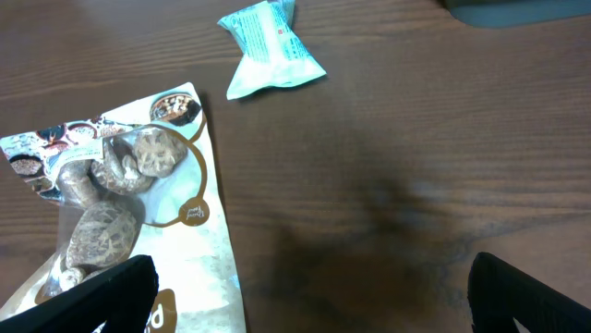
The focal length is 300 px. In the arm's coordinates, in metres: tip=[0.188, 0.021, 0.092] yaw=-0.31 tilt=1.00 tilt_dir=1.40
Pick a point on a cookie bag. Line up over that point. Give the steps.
Cookie bag: at (280, 65)
Where the gripper would land: (332, 306)
Error right in the image ≈ -0.031 m
Error up in the image ≈ 0.185 m
Image right, in the arm's axes = (cos(yaw), sin(yaw)) = (cos(-0.31), sin(-0.31)) = (0.952, -0.305)
Image up, in the arm's axes = (-sin(yaw), cos(yaw)) = (0.305, 0.952)
Move = error right × image right + error up × image up = -0.031 × (0.952, -0.305) + 0.185 × (0.305, 0.952) = (0.027, 0.186) m
Target = tip + move = (0.188, 0.021) + (0.027, 0.186) = (0.215, 0.207) m
Distance to move = √(0.027² + 0.186²) = 0.188 m
Lined up before the move (within 0.02 m)? 0.188 ≥ 0.02, so no
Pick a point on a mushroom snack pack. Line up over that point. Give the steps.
Mushroom snack pack: at (120, 166)
Where the gripper would land: (332, 306)
Error right in the image ≈ -0.153 m
Error up in the image ≈ 0.096 m
Image right, in the arm's axes = (cos(yaw), sin(yaw)) = (cos(-0.31), sin(-0.31)) = (0.952, -0.305)
Image up, in the arm's axes = (-sin(yaw), cos(yaw)) = (0.305, 0.952)
Move = error right × image right + error up × image up = -0.153 × (0.952, -0.305) + 0.096 × (0.305, 0.952) = (-0.116, 0.138) m
Target = tip + move = (0.188, 0.021) + (-0.116, 0.138) = (0.072, 0.159) m
Distance to move = √((-0.116)² + 0.138²) = 0.180 m
Lined up before the move (within 0.02 m)? 0.180 ≥ 0.02, so no
